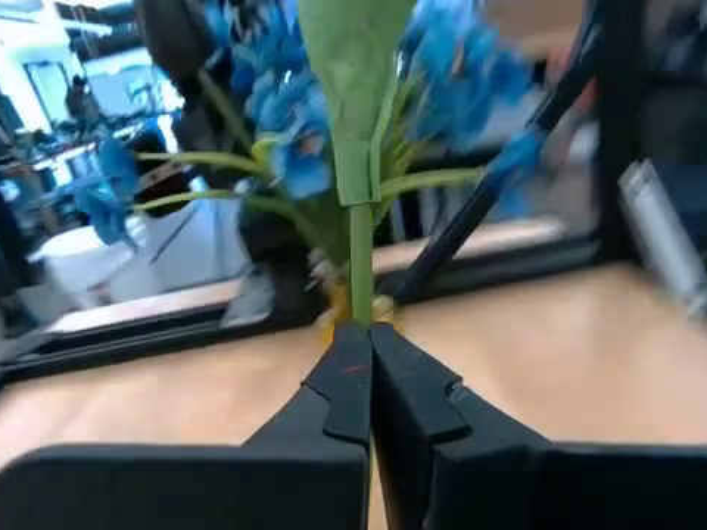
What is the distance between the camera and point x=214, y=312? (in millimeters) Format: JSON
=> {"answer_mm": 586}
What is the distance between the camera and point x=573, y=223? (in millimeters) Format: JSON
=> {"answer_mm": 582}
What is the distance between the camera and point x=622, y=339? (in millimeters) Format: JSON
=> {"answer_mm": 433}
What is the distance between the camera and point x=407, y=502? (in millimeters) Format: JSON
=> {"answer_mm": 74}
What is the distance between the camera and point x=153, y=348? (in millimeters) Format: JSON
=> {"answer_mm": 551}
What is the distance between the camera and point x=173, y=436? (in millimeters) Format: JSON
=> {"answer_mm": 412}
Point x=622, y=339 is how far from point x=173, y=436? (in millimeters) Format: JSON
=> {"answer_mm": 407}
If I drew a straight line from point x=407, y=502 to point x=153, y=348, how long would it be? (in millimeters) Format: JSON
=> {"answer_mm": 539}
